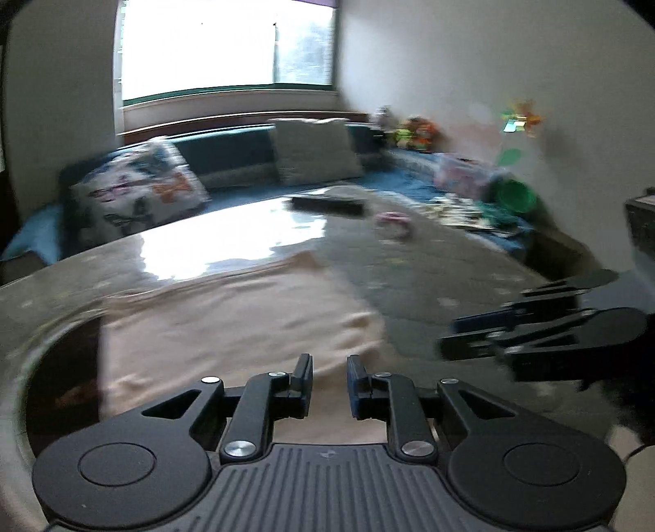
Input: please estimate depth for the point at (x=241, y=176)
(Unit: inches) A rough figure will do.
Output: about 70 inches
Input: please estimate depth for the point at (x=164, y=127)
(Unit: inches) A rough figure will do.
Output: about 66 inches
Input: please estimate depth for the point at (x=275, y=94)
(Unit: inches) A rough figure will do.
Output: about 90 inches
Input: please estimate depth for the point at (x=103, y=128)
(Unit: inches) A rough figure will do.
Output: about 48 inches
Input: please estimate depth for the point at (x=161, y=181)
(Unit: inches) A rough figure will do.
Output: about 51 inches
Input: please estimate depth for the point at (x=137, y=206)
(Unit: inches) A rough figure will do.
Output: about 46 inches
